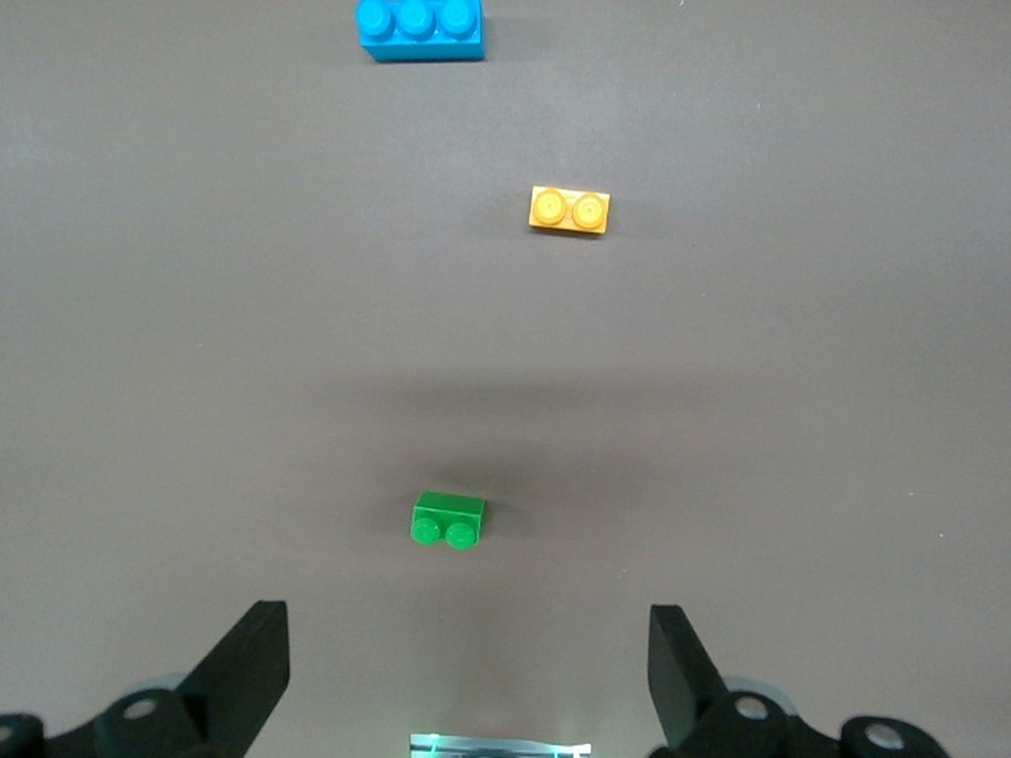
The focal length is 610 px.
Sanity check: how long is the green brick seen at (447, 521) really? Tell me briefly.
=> It's 65 millimeters long.
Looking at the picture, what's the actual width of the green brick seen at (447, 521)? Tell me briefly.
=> Looks like 44 millimeters.
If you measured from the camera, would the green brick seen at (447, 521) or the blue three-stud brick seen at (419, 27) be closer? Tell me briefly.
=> Looks like the blue three-stud brick.
